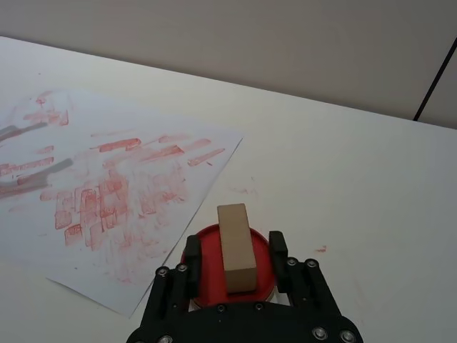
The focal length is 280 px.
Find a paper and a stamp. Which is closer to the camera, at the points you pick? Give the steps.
Paper: pixel (106, 186), depth ≈ 24.7 cm
Stamp: pixel (237, 246), depth ≈ 15.4 cm
Depths: 15.4 < 24.7
Closer to the camera: stamp
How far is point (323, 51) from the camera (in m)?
0.33
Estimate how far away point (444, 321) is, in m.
0.17
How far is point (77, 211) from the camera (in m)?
0.23
